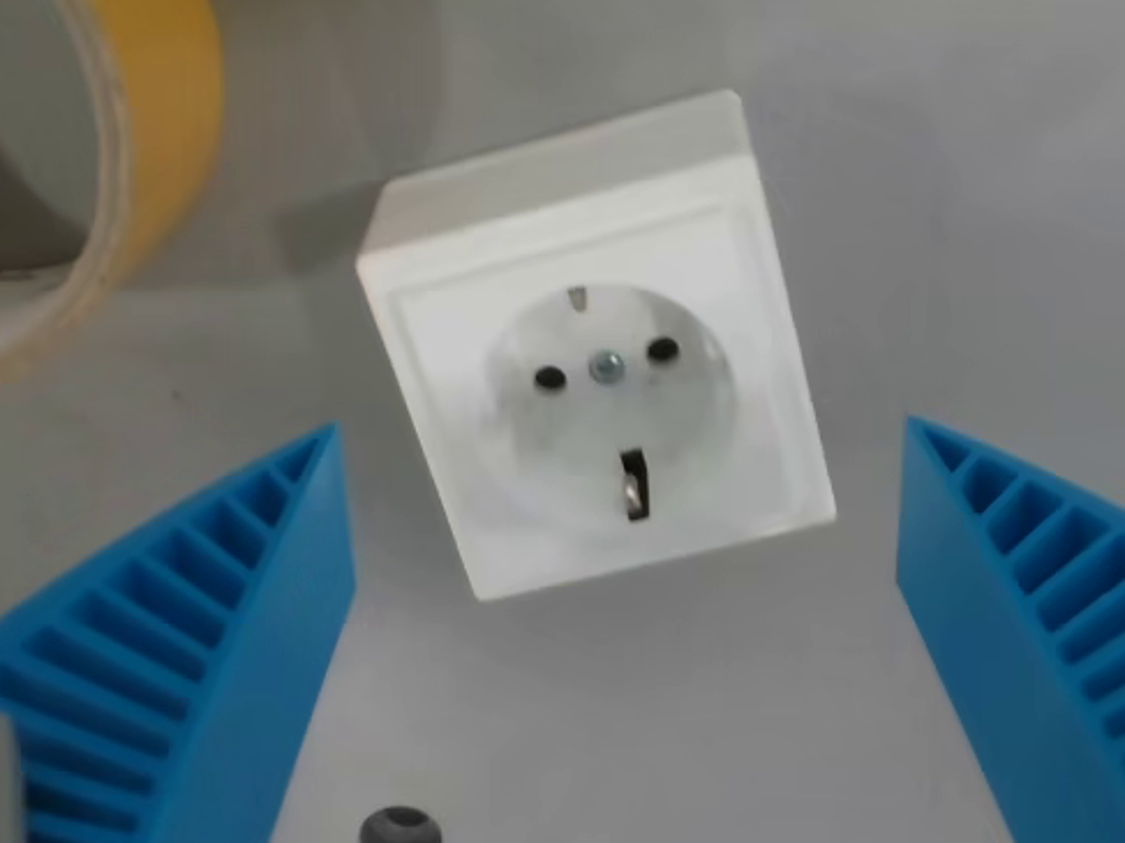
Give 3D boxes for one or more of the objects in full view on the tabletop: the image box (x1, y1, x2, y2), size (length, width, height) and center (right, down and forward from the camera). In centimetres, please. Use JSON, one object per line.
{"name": "white power socket", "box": [358, 92, 836, 600], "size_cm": [6.2, 6.0, 5.0], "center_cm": [0.7, -1.4, 23.2]}

